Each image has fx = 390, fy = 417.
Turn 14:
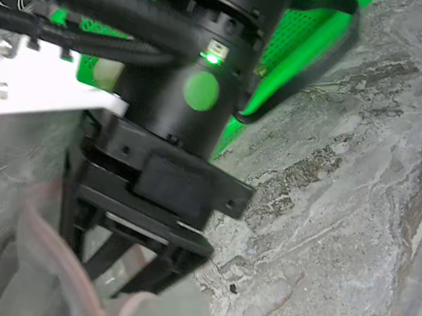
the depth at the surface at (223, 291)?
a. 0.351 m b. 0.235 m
a
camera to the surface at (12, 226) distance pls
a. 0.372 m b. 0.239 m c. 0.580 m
a
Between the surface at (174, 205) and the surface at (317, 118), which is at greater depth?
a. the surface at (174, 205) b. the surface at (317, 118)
b
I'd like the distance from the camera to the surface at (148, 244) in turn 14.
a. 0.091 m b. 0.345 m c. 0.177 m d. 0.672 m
c
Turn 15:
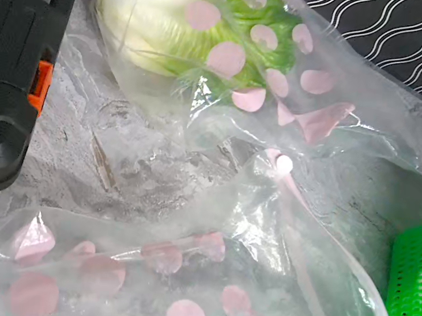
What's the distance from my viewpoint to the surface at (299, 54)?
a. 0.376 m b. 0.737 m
a
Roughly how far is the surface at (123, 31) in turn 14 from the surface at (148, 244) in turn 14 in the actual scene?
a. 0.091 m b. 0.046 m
a
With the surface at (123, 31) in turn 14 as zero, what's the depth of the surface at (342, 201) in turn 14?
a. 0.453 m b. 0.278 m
b
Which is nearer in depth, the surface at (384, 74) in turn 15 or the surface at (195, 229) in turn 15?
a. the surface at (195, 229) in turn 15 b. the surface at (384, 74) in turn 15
a
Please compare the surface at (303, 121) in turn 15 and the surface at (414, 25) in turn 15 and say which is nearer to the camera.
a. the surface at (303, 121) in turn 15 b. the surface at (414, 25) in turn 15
a
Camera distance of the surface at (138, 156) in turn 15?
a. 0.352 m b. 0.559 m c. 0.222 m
a
